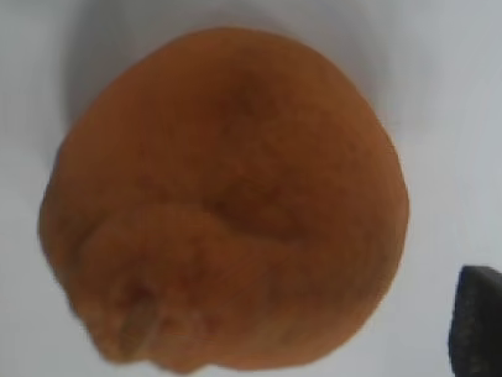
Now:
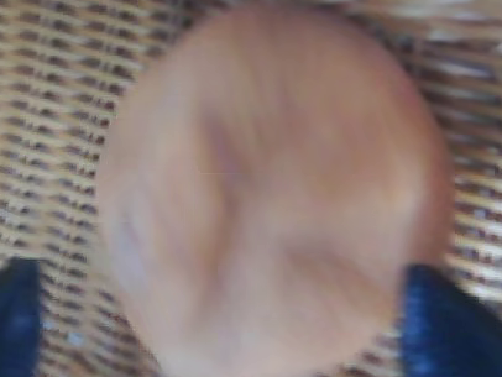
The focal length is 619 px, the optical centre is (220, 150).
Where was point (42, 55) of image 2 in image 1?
out of view
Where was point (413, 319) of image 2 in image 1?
on the gripper
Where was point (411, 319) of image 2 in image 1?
on the gripper
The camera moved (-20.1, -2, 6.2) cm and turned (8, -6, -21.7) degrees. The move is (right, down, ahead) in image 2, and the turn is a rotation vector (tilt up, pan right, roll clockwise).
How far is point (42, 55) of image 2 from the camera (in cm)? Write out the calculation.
Match in image 1: out of view, so can't triangulate
Depth by eye ≈ 18.7 cm
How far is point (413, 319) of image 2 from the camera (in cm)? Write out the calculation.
Match in image 1: it moves with the camera, so can't triangulate
Depth by eye ≈ 11.0 cm
